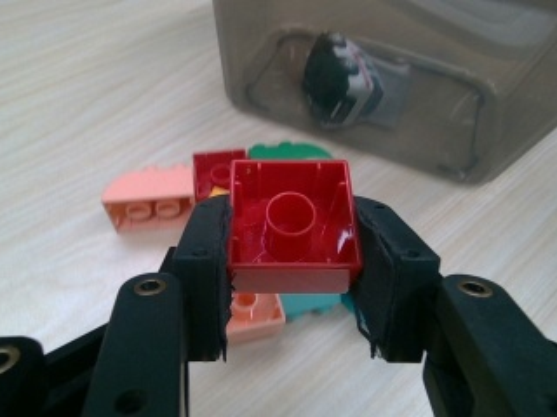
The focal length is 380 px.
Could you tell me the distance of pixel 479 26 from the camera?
16.6cm

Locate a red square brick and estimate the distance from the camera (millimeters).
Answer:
[289, 219], 106 millimeters

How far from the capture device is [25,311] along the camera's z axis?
184 millimetres

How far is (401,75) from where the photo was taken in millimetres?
208

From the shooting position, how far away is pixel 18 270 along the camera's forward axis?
0.20m

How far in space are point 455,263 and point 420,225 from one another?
2.9 centimetres

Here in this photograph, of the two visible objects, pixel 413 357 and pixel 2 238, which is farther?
pixel 2 238

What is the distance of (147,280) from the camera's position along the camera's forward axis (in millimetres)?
72

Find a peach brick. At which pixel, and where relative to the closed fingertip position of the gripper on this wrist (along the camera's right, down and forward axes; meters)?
(148, 198), offset (-0.071, -0.013, 0.079)

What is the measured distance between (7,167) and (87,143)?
0.167ft

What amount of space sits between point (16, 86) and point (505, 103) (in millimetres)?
323

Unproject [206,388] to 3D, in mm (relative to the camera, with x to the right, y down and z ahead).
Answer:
(-34, 84, 174)

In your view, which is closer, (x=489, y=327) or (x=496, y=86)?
(x=489, y=327)

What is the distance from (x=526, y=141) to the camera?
0.688ft

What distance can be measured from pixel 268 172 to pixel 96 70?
0.25 metres

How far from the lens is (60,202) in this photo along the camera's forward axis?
8.69 inches

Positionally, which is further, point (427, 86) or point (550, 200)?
point (550, 200)

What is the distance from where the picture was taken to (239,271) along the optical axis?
0.296 ft

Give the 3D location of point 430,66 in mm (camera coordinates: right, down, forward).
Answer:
(77, -72, 195)
